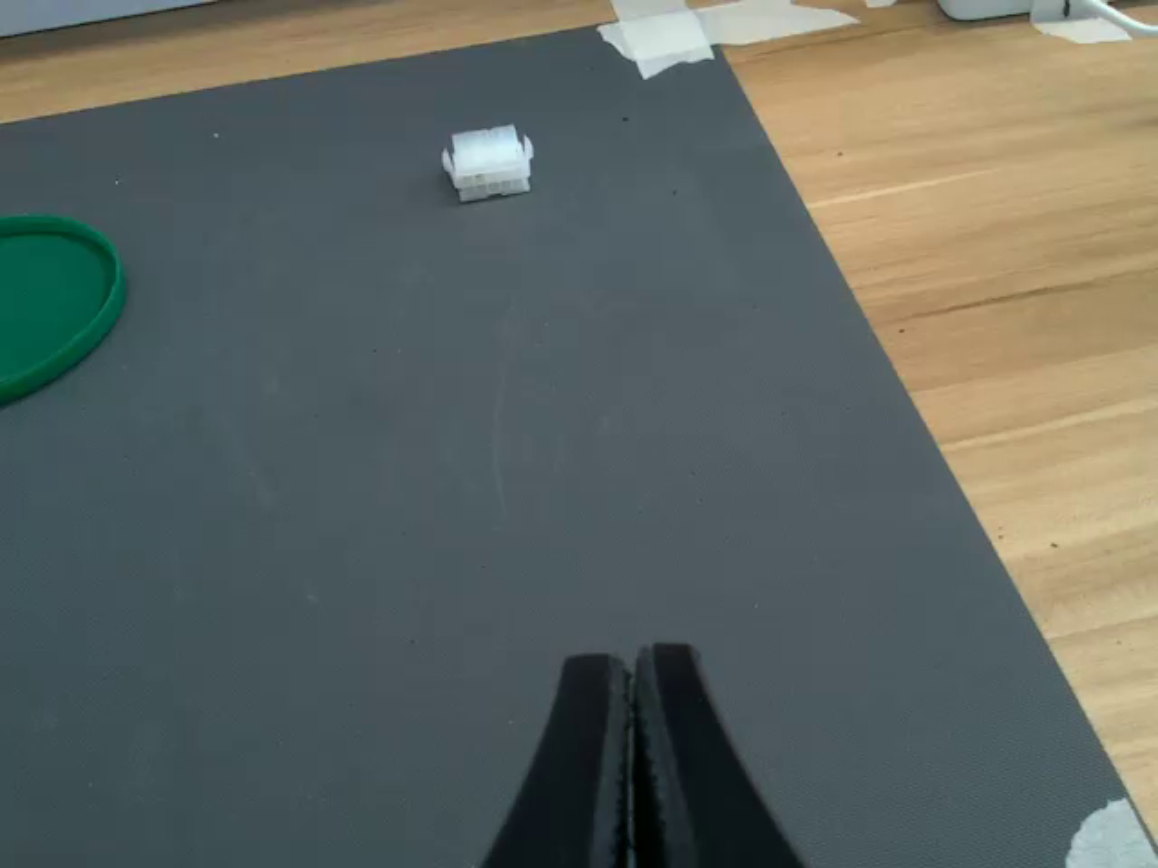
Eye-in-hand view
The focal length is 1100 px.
Prompt: Working right-to-left across the frame, which of the white terminal and the green lid gets handled last, the green lid or the white terminal?
Response: The green lid.

Prompt: Which way, left or right, should you tell someone standing behind the camera and facing the same way to turn so the green lid is straight ahead?
Response: Left.

